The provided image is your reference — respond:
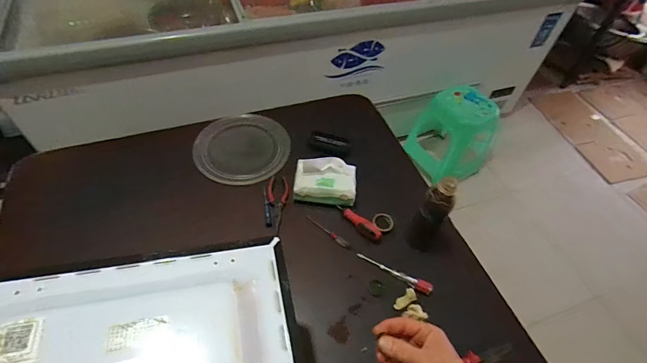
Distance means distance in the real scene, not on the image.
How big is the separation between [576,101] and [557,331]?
152.5cm

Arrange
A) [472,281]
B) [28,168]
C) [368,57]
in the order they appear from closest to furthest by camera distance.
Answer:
[472,281] → [28,168] → [368,57]

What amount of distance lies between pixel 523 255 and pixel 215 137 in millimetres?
1527

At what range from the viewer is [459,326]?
0.719 meters

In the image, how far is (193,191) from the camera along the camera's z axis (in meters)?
0.853

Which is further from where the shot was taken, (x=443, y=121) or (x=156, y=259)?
(x=443, y=121)

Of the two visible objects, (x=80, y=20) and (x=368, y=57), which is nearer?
(x=368, y=57)

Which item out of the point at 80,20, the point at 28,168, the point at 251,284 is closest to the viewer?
the point at 251,284

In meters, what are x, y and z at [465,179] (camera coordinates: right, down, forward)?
(0.729, -0.011, 1.787)

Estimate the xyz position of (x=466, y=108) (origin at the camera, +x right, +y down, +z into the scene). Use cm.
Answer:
(66.9, -34.1, 163.0)

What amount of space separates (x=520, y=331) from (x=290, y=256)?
0.478 m

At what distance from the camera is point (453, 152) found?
1.734 meters

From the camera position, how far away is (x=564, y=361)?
62.15 inches

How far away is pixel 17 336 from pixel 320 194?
56.0cm

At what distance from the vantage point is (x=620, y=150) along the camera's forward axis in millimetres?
2081

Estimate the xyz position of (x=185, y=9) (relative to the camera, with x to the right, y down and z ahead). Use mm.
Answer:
(-718, -896, 1812)

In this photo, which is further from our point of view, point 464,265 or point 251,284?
point 464,265

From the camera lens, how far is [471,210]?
5.897 ft

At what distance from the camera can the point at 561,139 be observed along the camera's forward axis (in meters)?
2.093

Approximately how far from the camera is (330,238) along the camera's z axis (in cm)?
76.3

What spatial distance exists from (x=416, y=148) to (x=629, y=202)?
3.893ft

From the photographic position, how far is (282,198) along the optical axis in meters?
0.827

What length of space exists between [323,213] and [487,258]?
131.3 centimetres
